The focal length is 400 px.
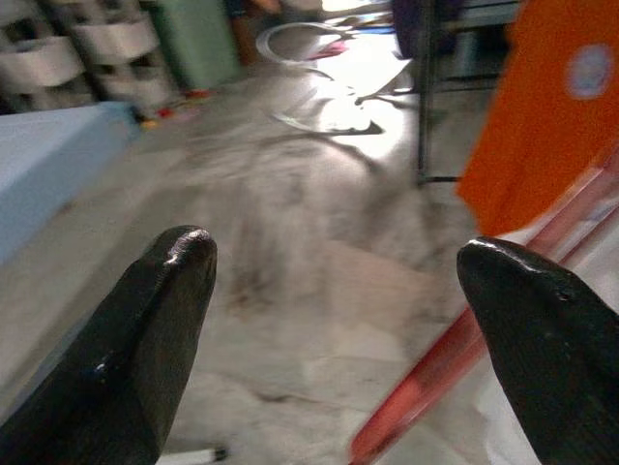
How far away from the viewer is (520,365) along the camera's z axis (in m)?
0.075

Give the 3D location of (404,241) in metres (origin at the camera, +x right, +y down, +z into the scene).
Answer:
(0.272, 0.035, 1.164)

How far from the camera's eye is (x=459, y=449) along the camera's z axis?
0.760 metres

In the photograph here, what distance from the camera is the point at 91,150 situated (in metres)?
0.377

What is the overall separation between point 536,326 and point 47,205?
37.5 centimetres

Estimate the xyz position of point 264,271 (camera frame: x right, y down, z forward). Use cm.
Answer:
(-14.3, 12.4, 117.3)

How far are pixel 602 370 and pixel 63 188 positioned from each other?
395mm

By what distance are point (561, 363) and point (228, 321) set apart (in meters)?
1.054

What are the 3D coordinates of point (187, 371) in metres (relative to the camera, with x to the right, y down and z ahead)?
(-0.027, 0.030, 0.084)

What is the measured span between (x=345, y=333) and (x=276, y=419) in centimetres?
25.2

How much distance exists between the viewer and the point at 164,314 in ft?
0.227

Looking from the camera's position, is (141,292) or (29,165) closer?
(141,292)

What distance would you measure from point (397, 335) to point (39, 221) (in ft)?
2.590

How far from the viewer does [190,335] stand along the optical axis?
8.4cm

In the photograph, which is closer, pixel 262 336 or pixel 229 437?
pixel 229 437

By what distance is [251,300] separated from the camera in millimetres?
1097

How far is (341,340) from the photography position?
955 millimetres

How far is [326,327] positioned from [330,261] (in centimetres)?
23.2

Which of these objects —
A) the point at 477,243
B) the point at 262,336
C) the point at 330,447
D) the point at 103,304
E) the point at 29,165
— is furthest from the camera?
the point at 262,336

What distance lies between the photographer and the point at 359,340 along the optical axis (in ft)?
3.105

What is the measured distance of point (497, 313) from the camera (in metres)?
0.084

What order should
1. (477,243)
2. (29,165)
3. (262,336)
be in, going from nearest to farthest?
(477,243) → (29,165) → (262,336)
